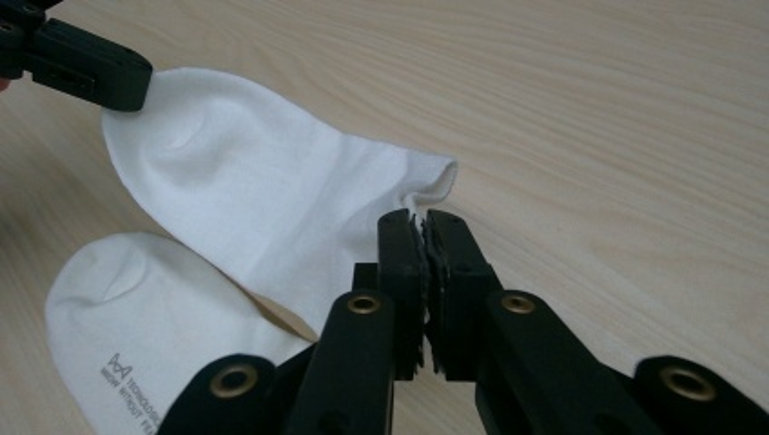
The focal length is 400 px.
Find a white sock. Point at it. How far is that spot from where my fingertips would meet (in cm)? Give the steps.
Where the fingertips would meet: pixel (415, 240), depth ≈ 11.2 cm
White sock: pixel (271, 189), depth ≈ 17.8 cm
Ahead = object depth - fingertip depth = 17.8 - 11.2 = 6.6 cm
Right of the fingertips ≈ -6.0 cm
Down from the fingertips ≈ -1.9 cm
Distance = sqrt(ahead^2 + right^2 + down^2) = sqrt(6.6^2 + (-6.0)^2 + (-1.9)^2) = 9.1 cm
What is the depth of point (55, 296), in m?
0.196
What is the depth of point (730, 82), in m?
0.225
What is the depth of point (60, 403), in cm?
17.3
